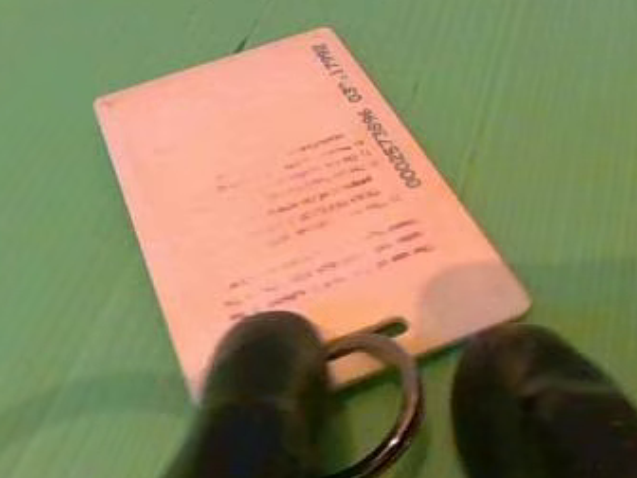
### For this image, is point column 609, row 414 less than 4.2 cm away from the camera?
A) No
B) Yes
A) No

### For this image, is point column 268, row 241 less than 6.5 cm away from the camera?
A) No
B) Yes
A) No

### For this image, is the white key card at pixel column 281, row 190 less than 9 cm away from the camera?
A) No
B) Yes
A) No

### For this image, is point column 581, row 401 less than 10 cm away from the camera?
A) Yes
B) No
A) Yes

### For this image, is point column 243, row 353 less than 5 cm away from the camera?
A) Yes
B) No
B) No

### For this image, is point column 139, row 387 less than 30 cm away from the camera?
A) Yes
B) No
A) Yes

